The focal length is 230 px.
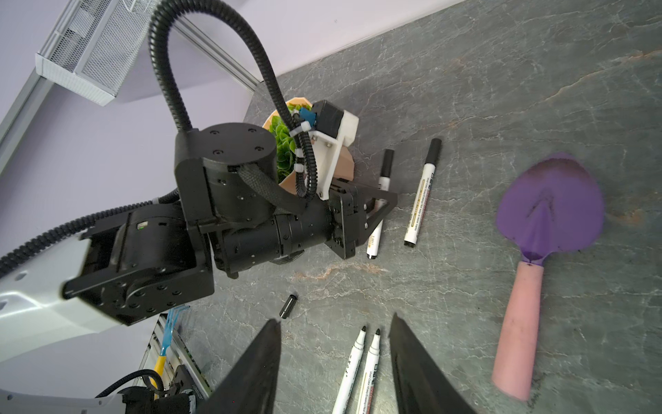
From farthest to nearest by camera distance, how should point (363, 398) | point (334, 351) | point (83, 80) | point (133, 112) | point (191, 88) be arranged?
point (191, 88), point (133, 112), point (83, 80), point (334, 351), point (363, 398)

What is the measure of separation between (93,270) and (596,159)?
0.415 metres

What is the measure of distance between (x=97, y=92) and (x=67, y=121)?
138mm

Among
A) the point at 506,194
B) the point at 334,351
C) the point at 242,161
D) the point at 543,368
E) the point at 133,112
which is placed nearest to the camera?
the point at 242,161

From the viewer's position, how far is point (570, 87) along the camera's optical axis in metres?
0.243

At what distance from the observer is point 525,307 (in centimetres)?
19.2

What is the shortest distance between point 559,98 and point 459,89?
0.352 feet

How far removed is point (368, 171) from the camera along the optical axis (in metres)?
0.370

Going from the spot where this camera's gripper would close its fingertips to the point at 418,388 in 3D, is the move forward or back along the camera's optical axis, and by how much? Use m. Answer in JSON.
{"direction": "back", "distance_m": 0.029}

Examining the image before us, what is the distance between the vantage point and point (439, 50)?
14.17 inches

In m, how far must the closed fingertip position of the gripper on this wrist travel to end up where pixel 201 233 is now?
0.123

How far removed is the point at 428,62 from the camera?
36.5 centimetres

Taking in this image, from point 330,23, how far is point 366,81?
0.181 metres

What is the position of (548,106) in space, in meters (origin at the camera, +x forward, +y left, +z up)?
(0.249, -0.230, 0.094)

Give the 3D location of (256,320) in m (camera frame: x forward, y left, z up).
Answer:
(0.422, 0.142, -0.206)

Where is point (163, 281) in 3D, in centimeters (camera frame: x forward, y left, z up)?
(16.8, 12.4, -5.6)

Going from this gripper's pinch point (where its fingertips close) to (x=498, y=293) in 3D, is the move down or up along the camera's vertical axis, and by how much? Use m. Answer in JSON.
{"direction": "down", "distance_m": 0.035}

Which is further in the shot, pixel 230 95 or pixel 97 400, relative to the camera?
pixel 230 95

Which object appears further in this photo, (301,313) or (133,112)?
(133,112)

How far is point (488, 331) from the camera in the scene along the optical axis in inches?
8.74

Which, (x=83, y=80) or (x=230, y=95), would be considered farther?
(x=230, y=95)

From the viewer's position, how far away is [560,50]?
259 mm

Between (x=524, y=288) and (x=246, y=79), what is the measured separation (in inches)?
33.60

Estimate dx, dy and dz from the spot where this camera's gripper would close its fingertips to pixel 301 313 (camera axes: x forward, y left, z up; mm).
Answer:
(270, 51, -117)

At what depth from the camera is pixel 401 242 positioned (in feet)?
0.990

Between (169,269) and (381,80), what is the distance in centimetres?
40.6

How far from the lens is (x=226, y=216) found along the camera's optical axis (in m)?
0.165
